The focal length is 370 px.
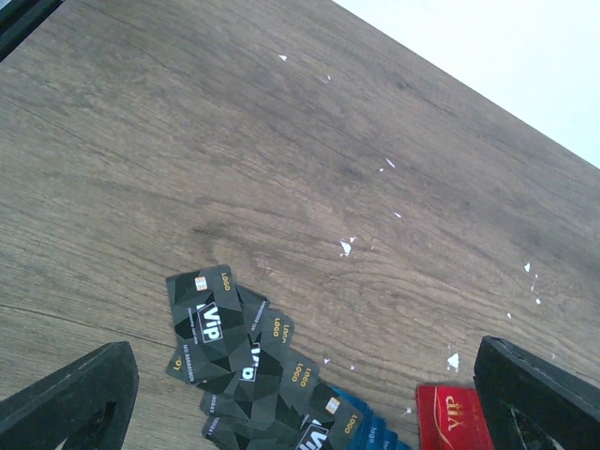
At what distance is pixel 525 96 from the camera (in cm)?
58.8

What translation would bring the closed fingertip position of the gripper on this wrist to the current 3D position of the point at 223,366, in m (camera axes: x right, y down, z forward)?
(-0.063, 0.073, 0.190)

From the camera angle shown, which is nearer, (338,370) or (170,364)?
(170,364)

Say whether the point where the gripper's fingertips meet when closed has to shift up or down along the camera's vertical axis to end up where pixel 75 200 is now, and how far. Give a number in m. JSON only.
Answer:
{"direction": "up", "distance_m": 0.057}

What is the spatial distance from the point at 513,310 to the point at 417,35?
413mm

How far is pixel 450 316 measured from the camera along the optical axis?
401 millimetres

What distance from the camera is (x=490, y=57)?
54.9cm

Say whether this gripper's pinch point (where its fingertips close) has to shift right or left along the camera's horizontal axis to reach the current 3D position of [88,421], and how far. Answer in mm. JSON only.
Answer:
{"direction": "left", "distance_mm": 47}

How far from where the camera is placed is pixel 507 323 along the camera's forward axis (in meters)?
0.431

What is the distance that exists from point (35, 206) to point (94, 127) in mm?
86

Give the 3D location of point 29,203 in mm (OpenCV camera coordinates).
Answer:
(-210, -19, 278)

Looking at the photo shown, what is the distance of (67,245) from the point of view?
27.8cm

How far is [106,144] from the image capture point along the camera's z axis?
0.319m

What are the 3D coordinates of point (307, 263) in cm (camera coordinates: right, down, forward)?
(0.3, 3.4, 35.4)

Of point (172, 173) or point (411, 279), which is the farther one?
point (411, 279)

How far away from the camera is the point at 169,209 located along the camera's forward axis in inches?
12.62

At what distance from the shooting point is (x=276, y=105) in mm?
415

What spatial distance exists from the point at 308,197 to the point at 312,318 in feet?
0.409

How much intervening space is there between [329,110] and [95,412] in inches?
16.45

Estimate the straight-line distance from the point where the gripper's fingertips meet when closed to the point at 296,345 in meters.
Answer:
0.235

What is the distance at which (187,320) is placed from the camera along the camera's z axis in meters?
0.289

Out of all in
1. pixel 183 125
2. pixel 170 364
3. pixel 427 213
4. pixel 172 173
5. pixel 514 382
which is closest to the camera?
pixel 514 382

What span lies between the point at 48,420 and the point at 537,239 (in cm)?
58.9

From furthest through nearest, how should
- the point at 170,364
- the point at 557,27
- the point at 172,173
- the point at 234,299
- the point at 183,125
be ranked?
the point at 557,27 → the point at 183,125 → the point at 172,173 → the point at 234,299 → the point at 170,364

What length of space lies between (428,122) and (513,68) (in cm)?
17.7

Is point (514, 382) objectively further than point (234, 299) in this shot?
No

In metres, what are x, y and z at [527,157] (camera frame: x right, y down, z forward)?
(0.360, -0.115, 0.587)
